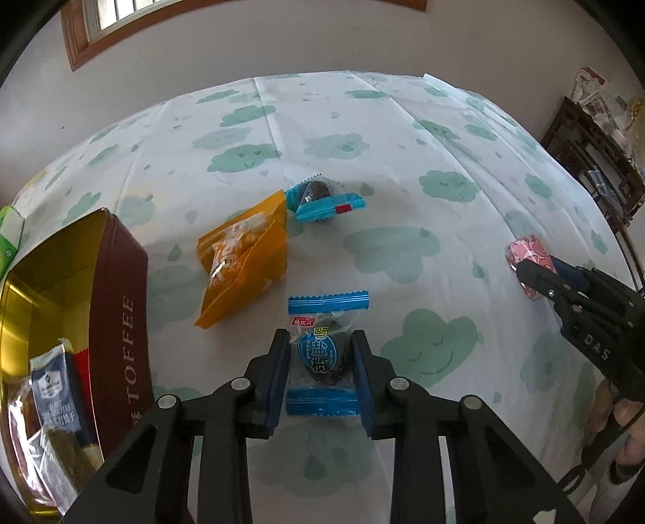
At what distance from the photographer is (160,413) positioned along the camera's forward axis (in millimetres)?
55

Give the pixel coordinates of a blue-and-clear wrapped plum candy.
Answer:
(323,355)

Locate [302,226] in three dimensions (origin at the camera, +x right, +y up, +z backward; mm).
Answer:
(-13, 32, -166)

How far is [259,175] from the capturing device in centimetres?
19.0

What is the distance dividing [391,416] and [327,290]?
3.48 inches

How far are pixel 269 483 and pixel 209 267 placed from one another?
12.8cm

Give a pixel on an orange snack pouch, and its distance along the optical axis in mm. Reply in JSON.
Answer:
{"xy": [244, 260], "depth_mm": 117}

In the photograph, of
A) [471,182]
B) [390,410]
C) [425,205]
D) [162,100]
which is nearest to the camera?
[390,410]

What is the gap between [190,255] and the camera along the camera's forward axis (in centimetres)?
15.2

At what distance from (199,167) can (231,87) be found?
24.0 cm

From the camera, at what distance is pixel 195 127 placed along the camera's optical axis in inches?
9.36

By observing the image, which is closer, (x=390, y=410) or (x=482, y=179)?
(x=390, y=410)

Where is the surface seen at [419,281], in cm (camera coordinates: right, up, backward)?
(6.3, -0.5, -14.9)

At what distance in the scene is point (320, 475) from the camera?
0.310ft

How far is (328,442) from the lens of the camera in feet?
0.341

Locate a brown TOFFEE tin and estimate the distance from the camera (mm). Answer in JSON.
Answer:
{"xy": [120, 322], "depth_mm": 99}

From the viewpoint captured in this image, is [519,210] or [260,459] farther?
[519,210]

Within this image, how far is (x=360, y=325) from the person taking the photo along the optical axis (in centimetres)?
13.4

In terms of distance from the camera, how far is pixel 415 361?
125mm
